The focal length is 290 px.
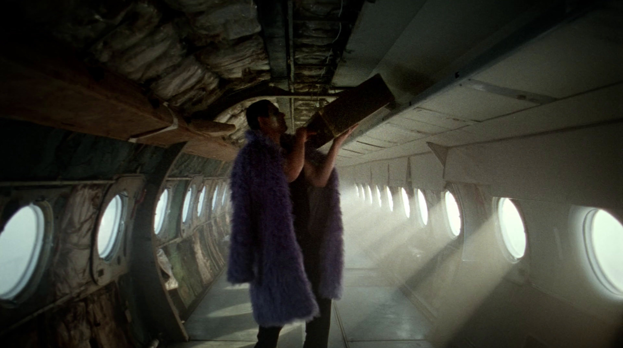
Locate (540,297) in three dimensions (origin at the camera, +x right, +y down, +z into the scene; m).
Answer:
(2.61, 1.41, 3.28)

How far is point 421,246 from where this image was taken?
6992 millimetres

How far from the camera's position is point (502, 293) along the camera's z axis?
3.91 m

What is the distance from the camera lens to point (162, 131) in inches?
115

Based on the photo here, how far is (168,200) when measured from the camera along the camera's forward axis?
6402 mm

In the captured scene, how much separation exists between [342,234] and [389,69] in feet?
5.44

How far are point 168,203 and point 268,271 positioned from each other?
5.13m

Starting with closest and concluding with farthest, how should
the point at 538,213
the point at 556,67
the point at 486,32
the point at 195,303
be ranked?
the point at 556,67 → the point at 486,32 → the point at 538,213 → the point at 195,303

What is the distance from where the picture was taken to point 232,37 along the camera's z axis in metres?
2.38

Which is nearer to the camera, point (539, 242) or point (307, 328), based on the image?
point (307, 328)

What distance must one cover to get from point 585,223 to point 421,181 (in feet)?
9.93

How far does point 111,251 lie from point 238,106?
2816 millimetres

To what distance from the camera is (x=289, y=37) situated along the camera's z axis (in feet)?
8.34

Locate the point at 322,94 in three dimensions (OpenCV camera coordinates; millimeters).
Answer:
(148, -1098, 3980)

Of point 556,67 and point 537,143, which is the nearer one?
point 556,67

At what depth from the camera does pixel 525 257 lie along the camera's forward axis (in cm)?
356

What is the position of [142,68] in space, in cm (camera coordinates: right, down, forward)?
(-133, -83, 228)

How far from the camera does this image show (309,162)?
274 cm

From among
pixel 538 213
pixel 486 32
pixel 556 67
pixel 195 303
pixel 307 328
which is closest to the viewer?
pixel 556 67

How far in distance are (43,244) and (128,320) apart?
1.71m

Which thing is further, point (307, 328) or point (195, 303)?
point (195, 303)

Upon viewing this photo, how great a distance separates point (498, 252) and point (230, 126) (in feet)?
13.8

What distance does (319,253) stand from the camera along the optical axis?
104 inches
